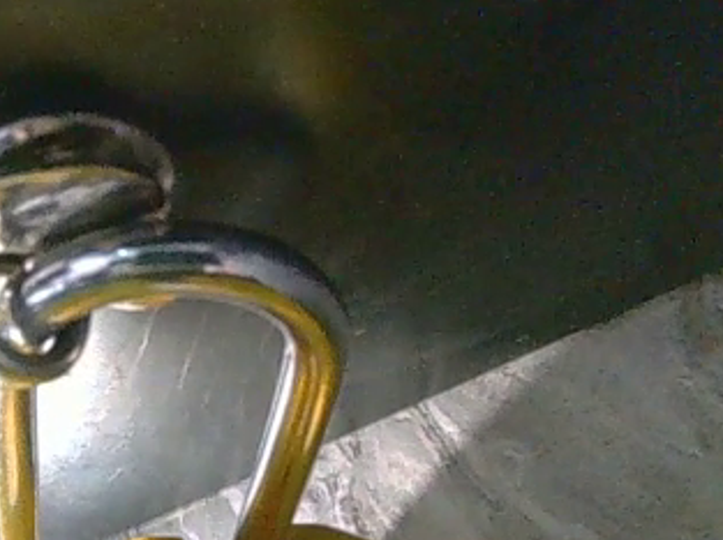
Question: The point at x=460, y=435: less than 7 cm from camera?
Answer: no

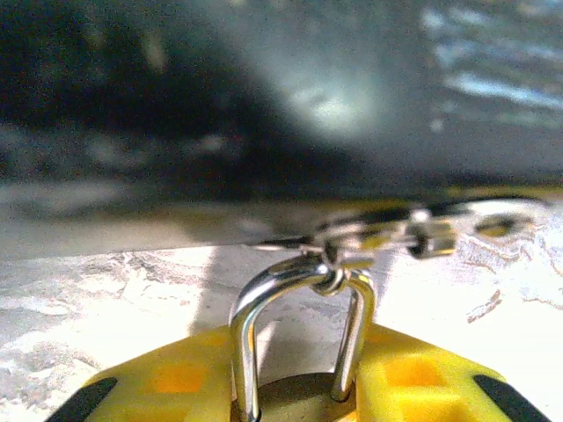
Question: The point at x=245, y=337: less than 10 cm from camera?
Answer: yes

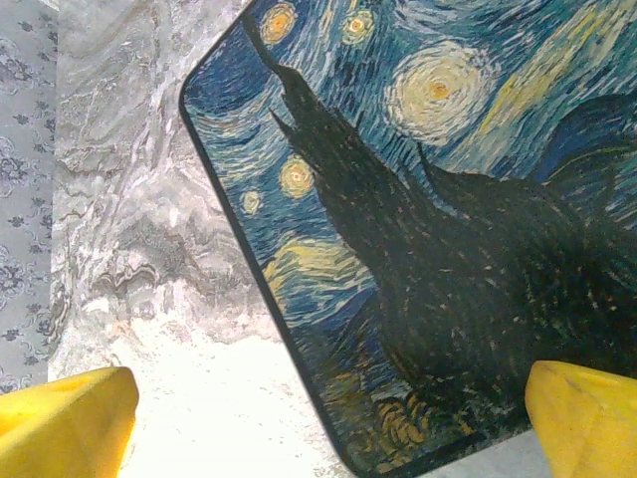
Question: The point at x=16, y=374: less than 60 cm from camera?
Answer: yes

